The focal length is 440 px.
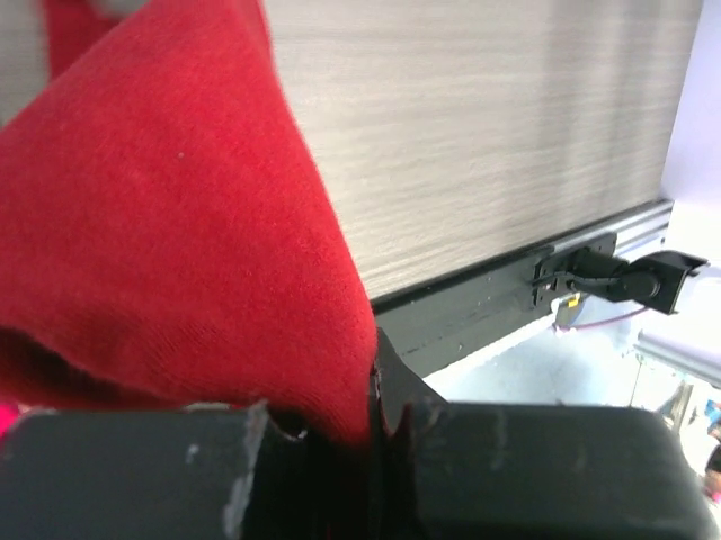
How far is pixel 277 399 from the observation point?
0.081 m

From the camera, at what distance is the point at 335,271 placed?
10.6 centimetres

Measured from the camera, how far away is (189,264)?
0.327ft

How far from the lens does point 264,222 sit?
4.21 inches

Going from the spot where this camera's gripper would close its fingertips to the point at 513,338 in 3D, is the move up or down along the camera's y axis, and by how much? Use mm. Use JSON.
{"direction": "down", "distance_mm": 73}

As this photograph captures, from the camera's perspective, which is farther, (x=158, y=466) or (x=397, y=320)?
(x=397, y=320)

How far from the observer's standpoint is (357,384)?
88 millimetres

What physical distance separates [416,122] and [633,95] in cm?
40.4

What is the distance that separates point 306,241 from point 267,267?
0.039 feet

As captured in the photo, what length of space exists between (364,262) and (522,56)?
27.4cm

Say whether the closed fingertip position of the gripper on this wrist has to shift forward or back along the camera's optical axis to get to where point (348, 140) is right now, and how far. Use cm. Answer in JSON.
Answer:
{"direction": "forward", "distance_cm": 21.7}

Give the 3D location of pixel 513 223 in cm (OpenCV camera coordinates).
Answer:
(18.4, -6.0, 53.5)

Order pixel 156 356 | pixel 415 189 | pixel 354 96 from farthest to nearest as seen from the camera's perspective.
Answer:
pixel 415 189, pixel 354 96, pixel 156 356

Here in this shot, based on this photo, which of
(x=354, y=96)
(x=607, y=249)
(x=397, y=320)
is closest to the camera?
(x=354, y=96)

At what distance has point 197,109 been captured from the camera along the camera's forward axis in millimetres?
116

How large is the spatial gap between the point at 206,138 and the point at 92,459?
3.82 inches

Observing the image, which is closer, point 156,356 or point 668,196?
point 156,356

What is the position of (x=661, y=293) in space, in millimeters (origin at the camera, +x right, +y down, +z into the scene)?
(363, 25, 529)

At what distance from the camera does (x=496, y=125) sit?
464 mm

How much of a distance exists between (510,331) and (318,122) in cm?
40.2

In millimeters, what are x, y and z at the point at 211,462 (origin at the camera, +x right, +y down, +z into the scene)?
(-11, 13, 31)

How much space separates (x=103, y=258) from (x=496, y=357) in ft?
1.893

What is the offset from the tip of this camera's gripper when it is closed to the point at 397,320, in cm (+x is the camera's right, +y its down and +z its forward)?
(4.0, 3.2, 31.4)

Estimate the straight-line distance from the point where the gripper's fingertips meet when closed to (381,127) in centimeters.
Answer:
27.3

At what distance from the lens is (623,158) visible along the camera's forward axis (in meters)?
0.646

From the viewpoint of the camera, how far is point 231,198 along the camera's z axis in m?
0.108

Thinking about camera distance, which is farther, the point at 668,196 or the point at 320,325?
the point at 668,196
